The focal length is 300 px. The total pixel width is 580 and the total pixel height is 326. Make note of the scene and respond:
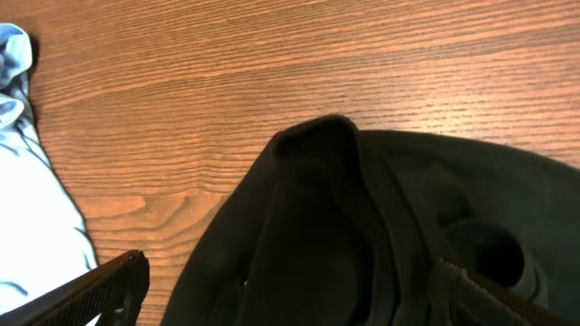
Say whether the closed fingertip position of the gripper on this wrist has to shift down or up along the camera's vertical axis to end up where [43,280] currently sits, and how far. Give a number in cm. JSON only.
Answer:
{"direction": "down", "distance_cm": 6.2}

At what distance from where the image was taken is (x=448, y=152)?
0.563ft

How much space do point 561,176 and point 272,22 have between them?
7.94 inches

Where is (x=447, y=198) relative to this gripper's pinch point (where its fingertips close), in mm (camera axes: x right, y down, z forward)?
(91, -13, 75)

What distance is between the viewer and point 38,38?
0.879 ft

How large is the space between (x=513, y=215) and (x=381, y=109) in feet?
0.32

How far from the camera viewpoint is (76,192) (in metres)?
0.25

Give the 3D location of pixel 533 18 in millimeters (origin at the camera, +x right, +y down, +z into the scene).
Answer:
(145, -87, 174)

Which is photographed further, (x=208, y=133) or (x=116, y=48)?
(x=116, y=48)

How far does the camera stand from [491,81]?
6.97 inches

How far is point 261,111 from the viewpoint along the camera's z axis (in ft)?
0.69

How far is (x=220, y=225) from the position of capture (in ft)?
0.67

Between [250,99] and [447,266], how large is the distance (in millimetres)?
167

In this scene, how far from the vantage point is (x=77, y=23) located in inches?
10.18

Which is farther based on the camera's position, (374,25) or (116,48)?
(116,48)

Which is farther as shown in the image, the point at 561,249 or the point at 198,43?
the point at 198,43

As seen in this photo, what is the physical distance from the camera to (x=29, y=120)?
255mm

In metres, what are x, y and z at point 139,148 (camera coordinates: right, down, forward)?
(-0.121, -0.012, 0.234)

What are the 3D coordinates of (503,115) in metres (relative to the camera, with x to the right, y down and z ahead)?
(0.127, -0.029, 0.174)

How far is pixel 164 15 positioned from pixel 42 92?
136mm

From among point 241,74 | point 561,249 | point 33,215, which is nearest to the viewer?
point 561,249

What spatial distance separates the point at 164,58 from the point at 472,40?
0.724 feet

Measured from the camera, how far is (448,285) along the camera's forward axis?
0.09 m

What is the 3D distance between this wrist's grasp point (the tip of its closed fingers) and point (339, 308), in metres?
0.10

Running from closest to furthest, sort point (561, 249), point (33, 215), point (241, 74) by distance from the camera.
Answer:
point (561, 249)
point (241, 74)
point (33, 215)

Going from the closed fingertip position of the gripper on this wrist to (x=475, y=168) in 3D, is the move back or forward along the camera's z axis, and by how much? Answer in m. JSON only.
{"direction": "forward", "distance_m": 0.072}

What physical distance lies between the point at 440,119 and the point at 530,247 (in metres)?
0.09
